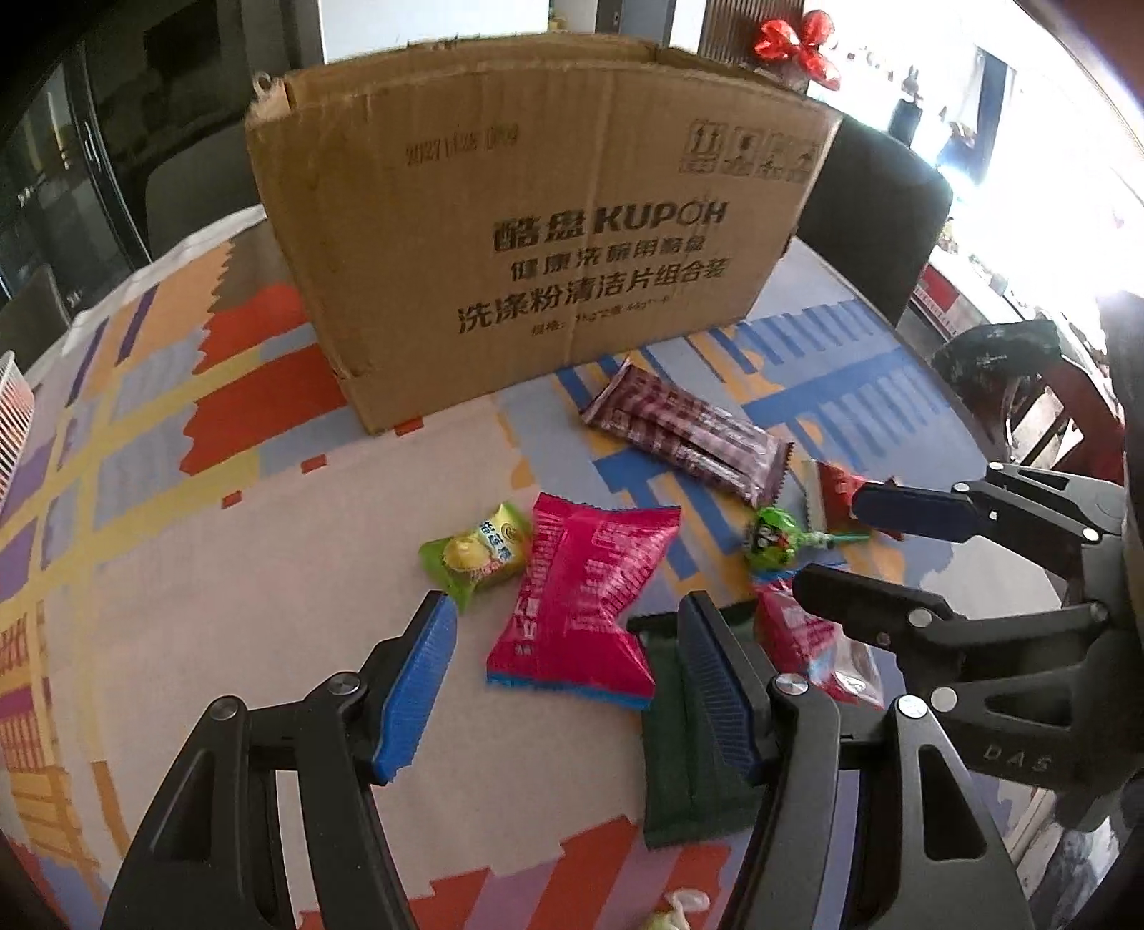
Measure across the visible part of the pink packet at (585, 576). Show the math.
Actual size ~ 6.7 cm
Opposite edges: (567, 692), (596, 508)
Size in the image = sqrt((596 - 567)**2 + (692 - 508)**2) = 186 px
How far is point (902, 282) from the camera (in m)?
0.456
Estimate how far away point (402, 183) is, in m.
0.096
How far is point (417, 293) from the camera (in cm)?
13.4
